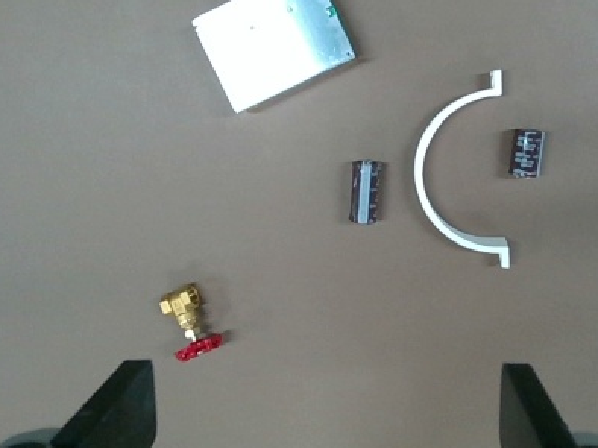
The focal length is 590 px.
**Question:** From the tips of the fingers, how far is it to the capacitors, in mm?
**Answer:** 428 mm

